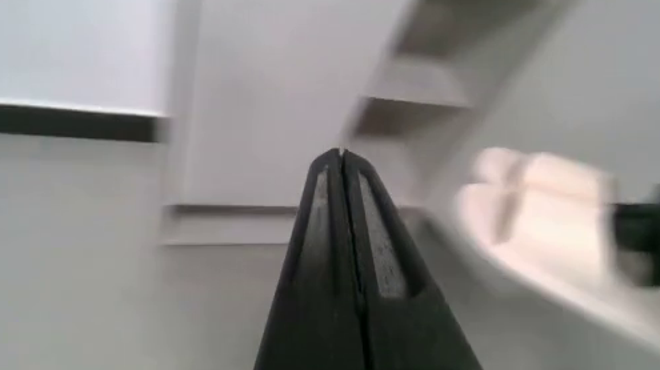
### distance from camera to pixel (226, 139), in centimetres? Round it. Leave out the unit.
51

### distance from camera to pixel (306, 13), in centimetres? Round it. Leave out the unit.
43

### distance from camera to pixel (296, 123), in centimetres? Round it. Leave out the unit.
53

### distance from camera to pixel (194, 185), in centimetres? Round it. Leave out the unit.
55

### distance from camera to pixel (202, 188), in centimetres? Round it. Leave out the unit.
56

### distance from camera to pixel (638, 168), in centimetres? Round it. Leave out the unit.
51

